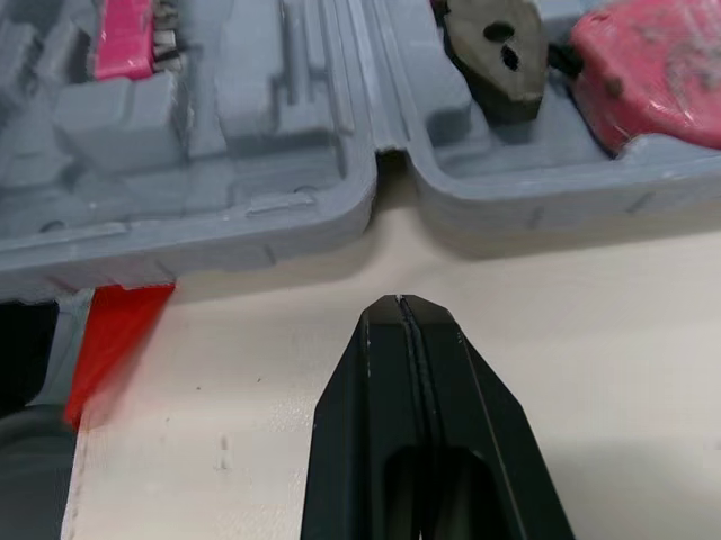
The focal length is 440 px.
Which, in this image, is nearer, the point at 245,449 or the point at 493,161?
the point at 245,449

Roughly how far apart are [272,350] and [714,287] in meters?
0.103

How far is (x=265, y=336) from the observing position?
10.2 centimetres

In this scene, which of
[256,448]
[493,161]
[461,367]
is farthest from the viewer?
[493,161]

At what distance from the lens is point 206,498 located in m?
0.088

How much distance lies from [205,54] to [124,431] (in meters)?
0.114

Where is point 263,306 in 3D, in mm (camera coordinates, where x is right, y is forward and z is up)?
(-24, 105, -8)

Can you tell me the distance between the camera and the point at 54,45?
0.463 ft

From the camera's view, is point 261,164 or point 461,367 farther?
point 261,164

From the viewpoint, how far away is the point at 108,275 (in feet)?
0.328

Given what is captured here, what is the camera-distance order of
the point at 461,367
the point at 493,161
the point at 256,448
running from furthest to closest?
the point at 493,161 > the point at 256,448 > the point at 461,367

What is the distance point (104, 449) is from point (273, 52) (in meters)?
0.115

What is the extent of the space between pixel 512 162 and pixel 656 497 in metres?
0.082

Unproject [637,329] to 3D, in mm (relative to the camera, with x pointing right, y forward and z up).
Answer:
(62, 97, -13)

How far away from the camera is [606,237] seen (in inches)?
4.21

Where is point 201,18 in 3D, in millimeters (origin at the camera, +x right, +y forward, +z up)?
(-56, 150, 88)

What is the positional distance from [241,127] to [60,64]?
6.9 cm

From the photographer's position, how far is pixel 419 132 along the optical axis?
0.347 feet

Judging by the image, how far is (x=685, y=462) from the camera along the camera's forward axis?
85mm

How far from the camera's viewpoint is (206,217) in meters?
0.096

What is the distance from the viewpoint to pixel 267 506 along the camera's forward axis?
3.39 inches

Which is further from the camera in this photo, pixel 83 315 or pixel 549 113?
pixel 549 113

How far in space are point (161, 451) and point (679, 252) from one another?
0.127 meters
